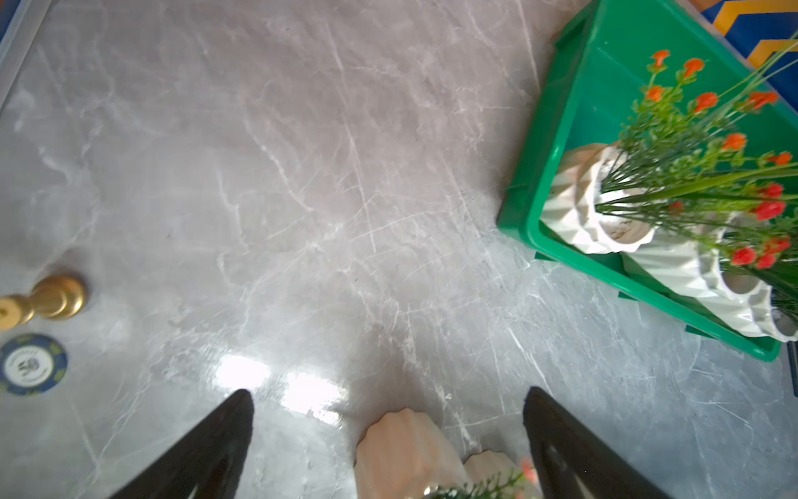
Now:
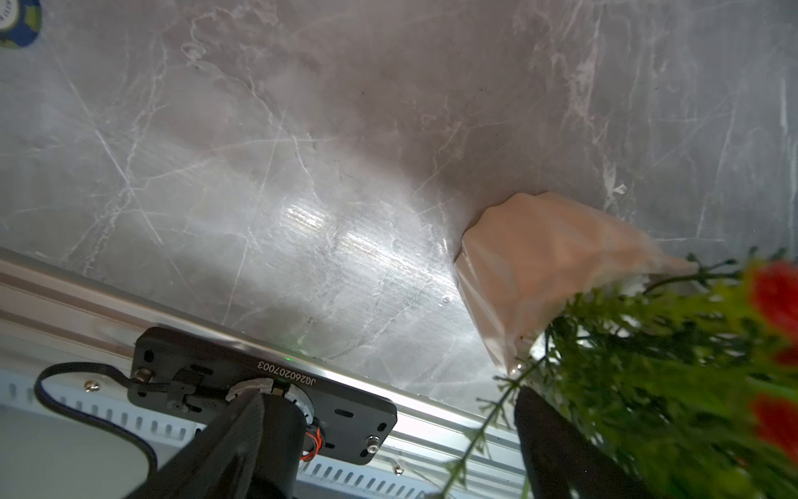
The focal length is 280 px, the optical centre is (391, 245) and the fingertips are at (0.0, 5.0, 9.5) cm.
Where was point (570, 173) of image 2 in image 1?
[416, 394]
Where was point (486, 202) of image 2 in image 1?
[369, 422]
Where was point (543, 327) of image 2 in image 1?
out of view
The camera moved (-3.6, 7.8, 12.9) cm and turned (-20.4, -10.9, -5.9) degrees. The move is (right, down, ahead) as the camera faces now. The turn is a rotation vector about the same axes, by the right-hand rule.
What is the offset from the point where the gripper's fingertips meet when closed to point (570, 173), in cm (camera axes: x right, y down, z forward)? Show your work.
Match in image 1: (416, 394)
Lens distortion: small, but non-square pixels can throw off triangulation
Depth ≈ 16.6 cm
Right of the camera ≈ 10.6 cm
Down from the camera ≈ -4.0 cm
From the fingertips = (right, down, depth) − fingertips = (10.6, -4.0, 16.6) − (0.0, 5.0, 9.5) = (10.6, -9.0, 7.1) cm
Is that point where the fingertips would close? no
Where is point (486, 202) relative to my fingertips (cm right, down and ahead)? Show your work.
Match in image 1: (369, 422)
Lens distortion: small, but non-square pixels can throw off triangulation
Depth ≈ 17.0 cm
Right of the camera ≈ 5.8 cm
Down from the camera ≈ -2.4 cm
From the fingertips = (right, down, depth) − fingertips = (5.8, -2.4, 17.0) − (0.0, 5.0, 9.5) = (5.8, -7.4, 7.5) cm
Is that point where the fingertips would close? no
